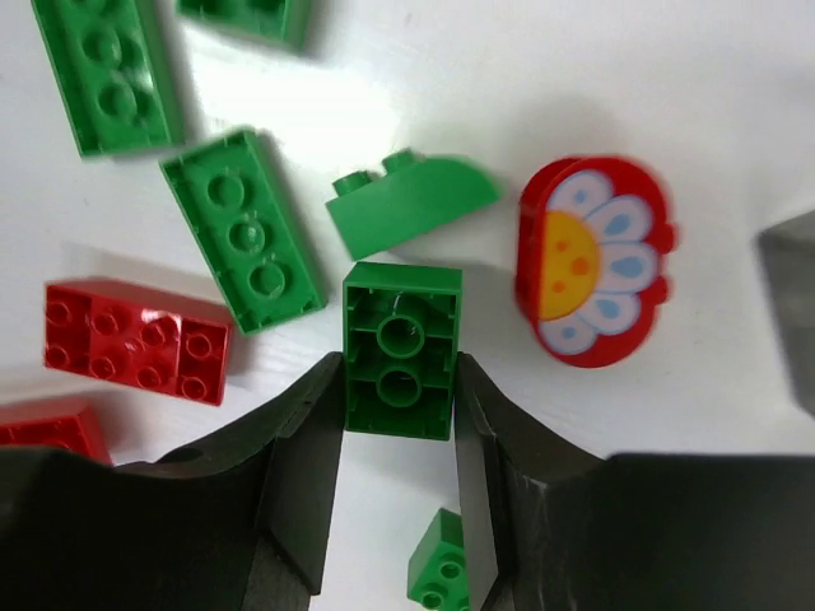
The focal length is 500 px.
How wide should I open the fingers to get around the red lego at x=136, y=336? (in cm) -> 3.4 cm
Length of the dark green curved lego at x=423, y=194? (in cm) -> 4.3 cm
How far does the camera sit from the dark green curved lego at x=423, y=194? (in cm) -> 14.2 cm
What would a ruler say the red lego at x=136, y=336 is, lengthwise? (in cm) -> 6.1 cm
Give me the depth of the red lego at x=136, y=336. (in cm) -> 16.8 cm
